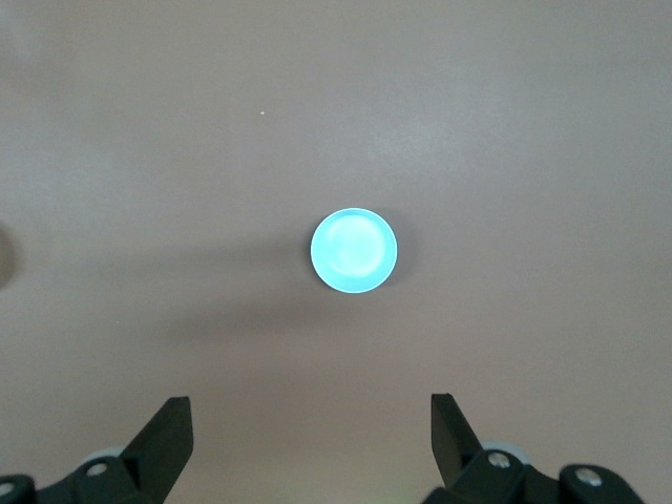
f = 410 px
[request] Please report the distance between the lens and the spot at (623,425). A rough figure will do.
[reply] 65cm
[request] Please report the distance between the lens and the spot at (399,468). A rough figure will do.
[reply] 67cm
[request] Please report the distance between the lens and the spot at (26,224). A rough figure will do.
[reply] 61cm
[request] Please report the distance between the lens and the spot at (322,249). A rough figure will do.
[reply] 60cm
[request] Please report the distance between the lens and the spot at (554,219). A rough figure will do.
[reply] 59cm
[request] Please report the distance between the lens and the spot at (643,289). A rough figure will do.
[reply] 60cm
